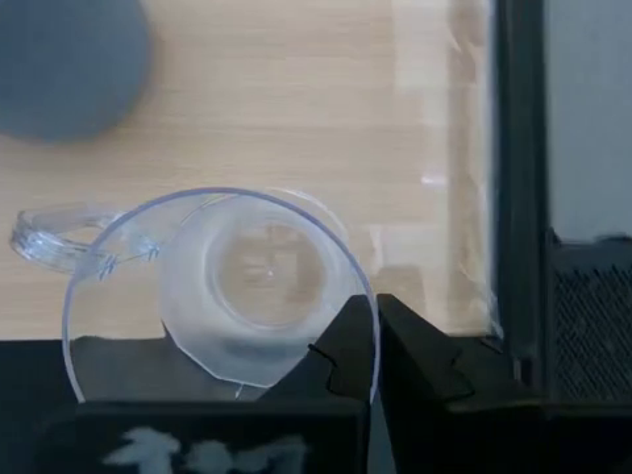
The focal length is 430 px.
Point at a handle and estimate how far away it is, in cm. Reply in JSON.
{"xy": [40, 244], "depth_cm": 17.7}
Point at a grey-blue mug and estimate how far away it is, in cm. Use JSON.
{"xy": [28, 67], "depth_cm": 11.3}
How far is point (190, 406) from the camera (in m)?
0.035
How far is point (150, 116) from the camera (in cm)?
18.2
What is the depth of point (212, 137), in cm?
18.4
